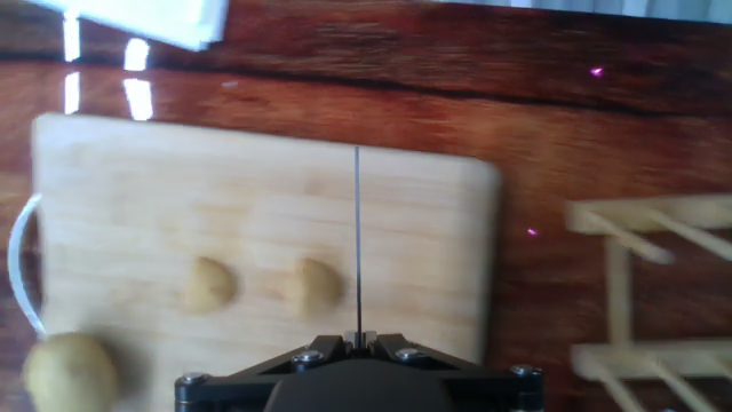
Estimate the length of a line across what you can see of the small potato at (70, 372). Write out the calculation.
Real size ≈ 6.4 cm
Opposite edges: (23, 372), (114, 372)
Size in the image = 114 - 23 = 91 px
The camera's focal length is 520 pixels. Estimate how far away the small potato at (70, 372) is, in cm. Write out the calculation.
Distance from the camera = focal length · real size / size in the image = 520 · 6.4 / 91 = 36.6 cm
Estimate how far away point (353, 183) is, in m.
0.359
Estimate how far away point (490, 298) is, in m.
0.385
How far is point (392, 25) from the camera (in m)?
0.356
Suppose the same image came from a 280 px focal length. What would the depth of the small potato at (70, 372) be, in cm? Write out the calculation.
Distance from the camera = focal length · real size / size in the image = 280 · 6.4 / 91 = 19.7 cm
